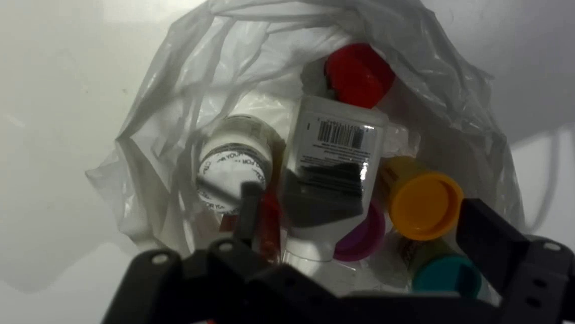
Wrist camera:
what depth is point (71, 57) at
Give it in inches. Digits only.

10.4

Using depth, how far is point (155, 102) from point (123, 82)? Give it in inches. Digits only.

2.8

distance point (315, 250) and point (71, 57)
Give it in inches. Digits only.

8.5

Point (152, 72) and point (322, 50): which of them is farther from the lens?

point (322, 50)

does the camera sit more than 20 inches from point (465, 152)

No

